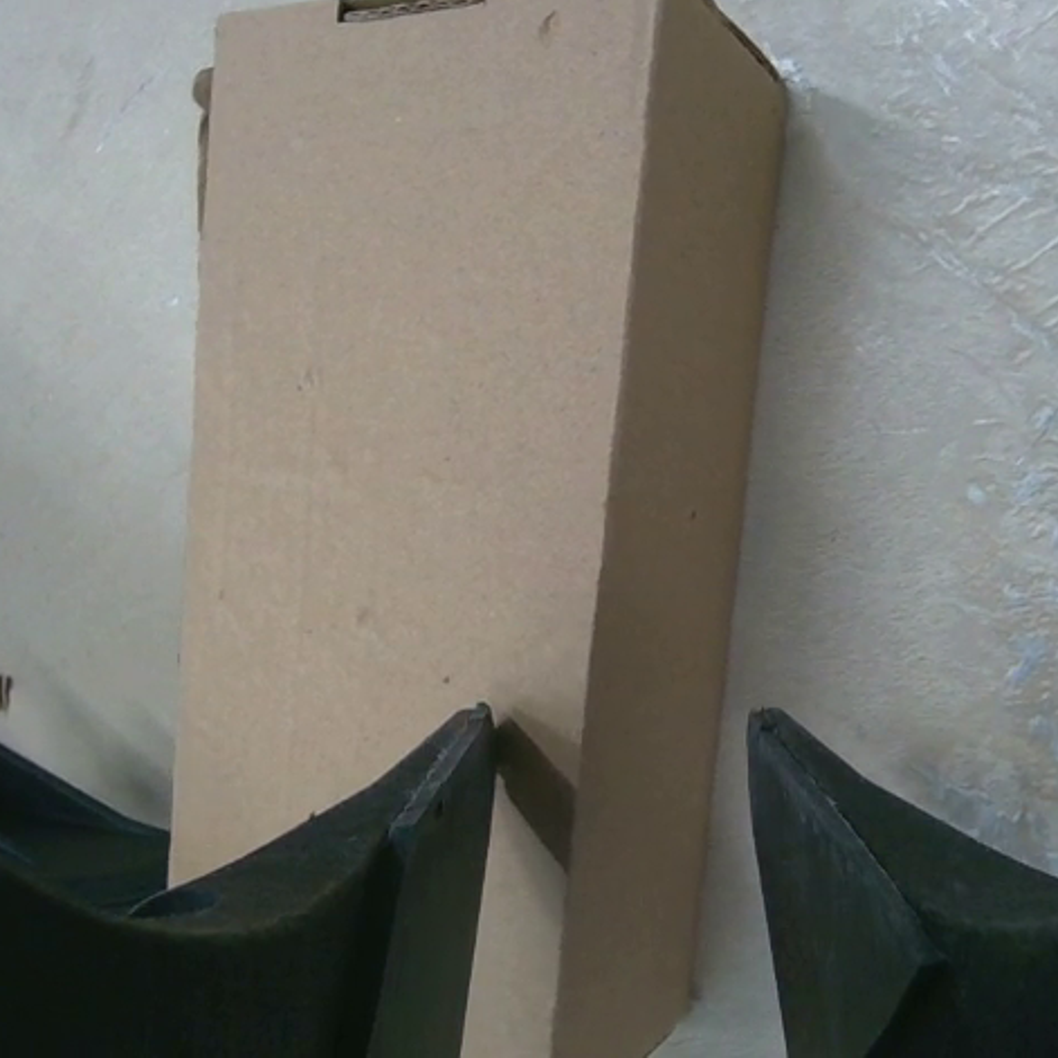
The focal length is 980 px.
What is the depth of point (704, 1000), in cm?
19.4
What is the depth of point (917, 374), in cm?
16.9
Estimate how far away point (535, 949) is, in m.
0.150
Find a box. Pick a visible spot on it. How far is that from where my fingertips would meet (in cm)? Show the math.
Where the fingertips would meet: pixel (623, 705), depth ~ 14.8 cm
Box: pixel (495, 153), depth ~ 14.7 cm
Ahead = object depth - fingertip depth = 14.7 - 14.8 = -0.1 cm
Right of the fingertips ~ -1.9 cm
Down from the fingertips ~ -8.3 cm
Distance = sqrt(ahead**2 + right**2 + down**2) = sqrt((-0.1)**2 + (-1.9)**2 + (-8.3)**2) = 8.5 cm
